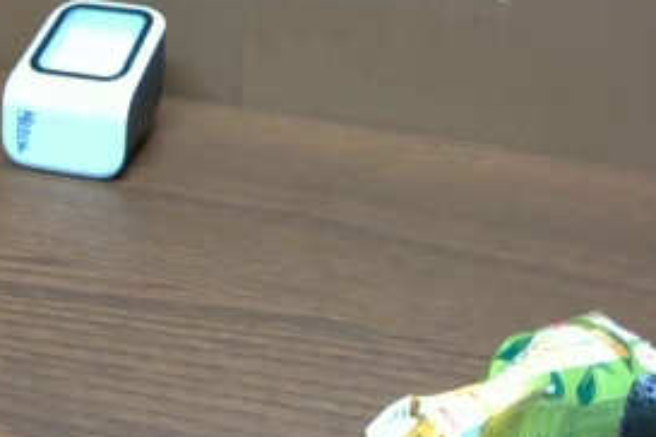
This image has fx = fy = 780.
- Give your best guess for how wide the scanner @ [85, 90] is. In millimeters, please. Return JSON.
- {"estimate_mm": 108}
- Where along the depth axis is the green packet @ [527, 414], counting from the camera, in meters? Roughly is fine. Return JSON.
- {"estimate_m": 0.29}
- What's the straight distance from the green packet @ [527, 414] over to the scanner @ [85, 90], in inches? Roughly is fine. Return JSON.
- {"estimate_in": 13}
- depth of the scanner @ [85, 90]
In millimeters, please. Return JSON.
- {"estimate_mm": 527}
